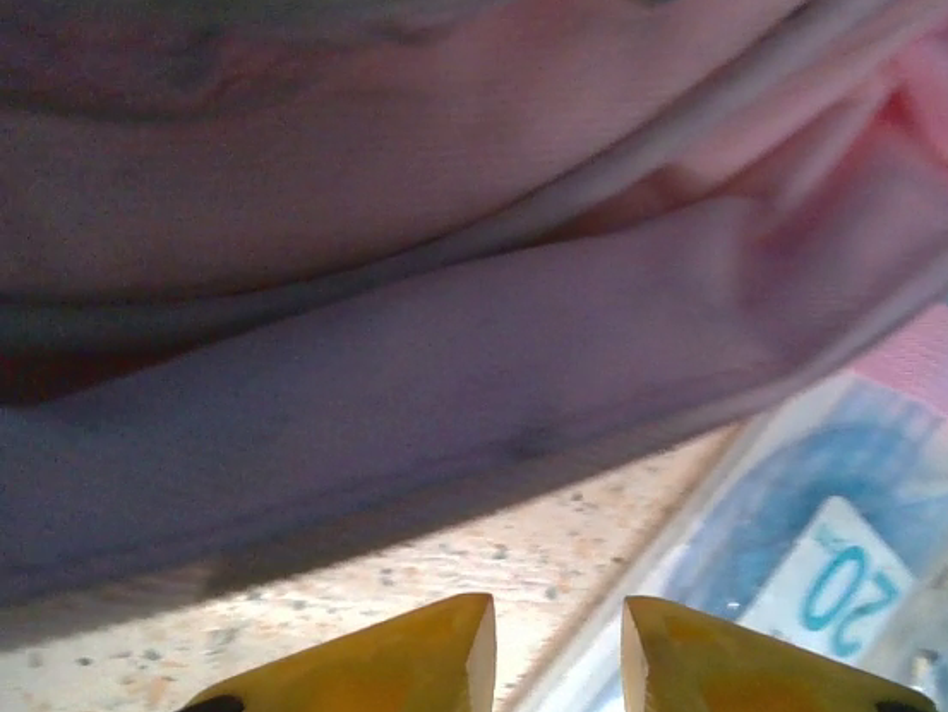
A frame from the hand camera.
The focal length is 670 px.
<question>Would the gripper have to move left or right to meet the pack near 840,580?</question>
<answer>right</answer>
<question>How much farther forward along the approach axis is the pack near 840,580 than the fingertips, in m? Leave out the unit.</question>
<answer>0.070</answer>
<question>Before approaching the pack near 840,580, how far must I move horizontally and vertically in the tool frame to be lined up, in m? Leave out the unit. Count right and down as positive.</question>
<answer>0.077, 0.055</answer>
